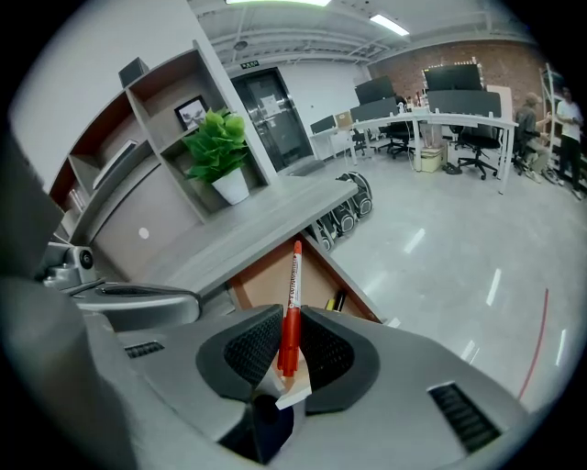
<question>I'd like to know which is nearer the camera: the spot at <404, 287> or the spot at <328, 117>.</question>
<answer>spot at <404, 287></answer>
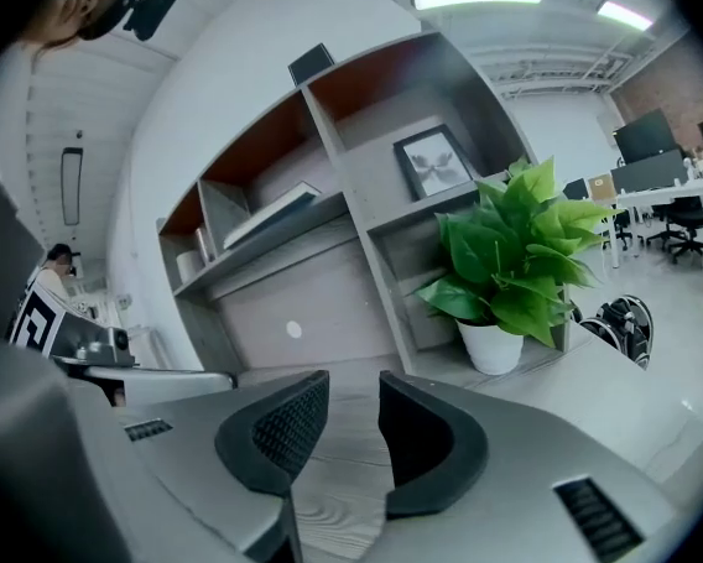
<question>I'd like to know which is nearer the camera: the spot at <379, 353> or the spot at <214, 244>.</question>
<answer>spot at <214, 244></answer>
